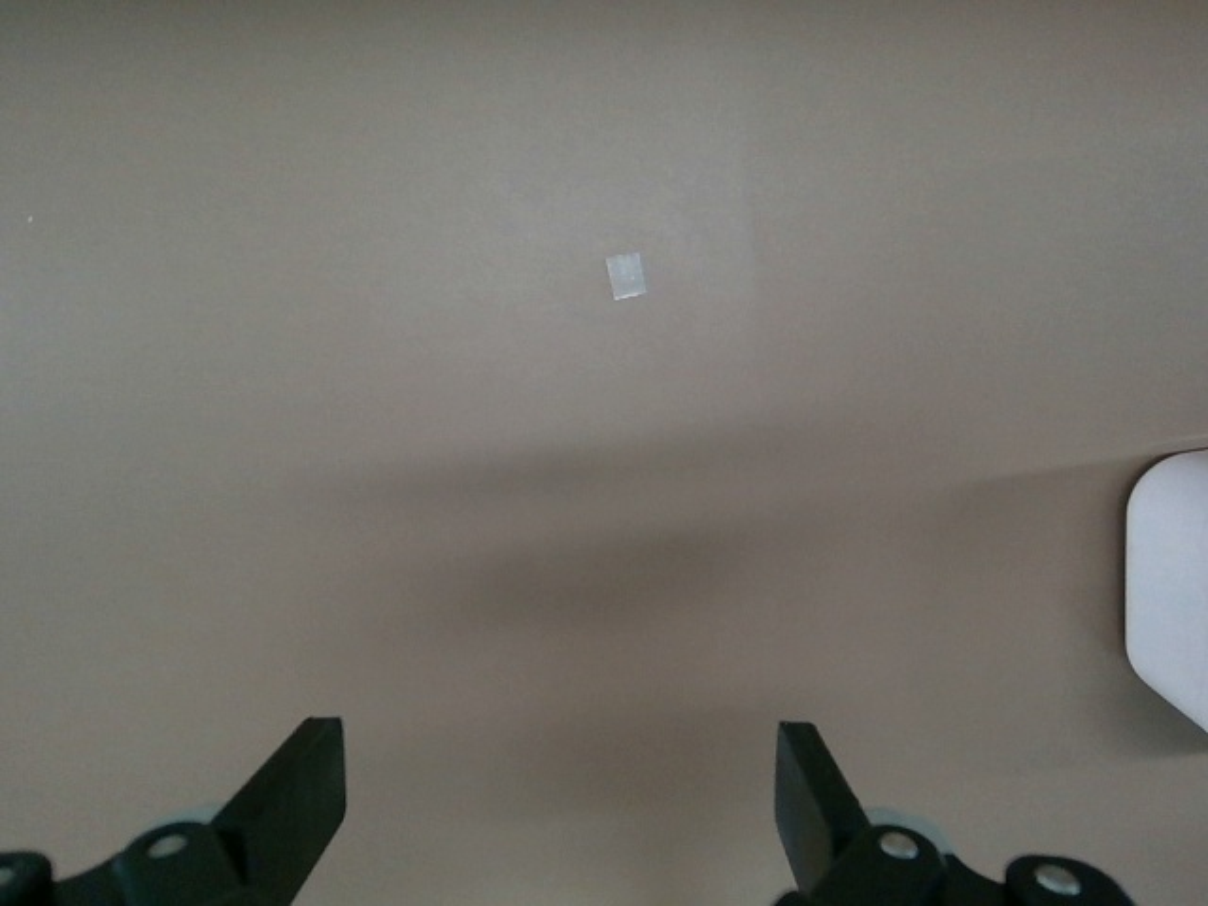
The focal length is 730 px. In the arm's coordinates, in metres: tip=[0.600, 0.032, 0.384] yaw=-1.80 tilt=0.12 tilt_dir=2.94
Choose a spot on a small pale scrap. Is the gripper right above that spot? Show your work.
Small pale scrap: at (627, 274)
Going straight down, the gripper lands at: (594, 436)
Error right in the image ≈ 0.026 m
Error up in the image ≈ 0.117 m
Image right, in the arm's axes = (cos(yaw), sin(yaw)) = (cos(-1.80), sin(-1.80)) = (-0.227, -0.974)
Image up, in the arm's axes = (-sin(yaw), cos(yaw)) = (0.974, -0.227)
Move = error right × image right + error up × image up = 0.026 × (-0.227, -0.974) + 0.117 × (0.974, -0.227) = (0.108, -0.052) m
New position = tip + move = (0.600, 0.032) + (0.108, -0.052) = (0.708, -0.020) m
Length of the move = √(0.108² + (-0.052)²) = 0.120 m
Lined up (within 0.02 m)? 0.120 ≥ 0.02, so no
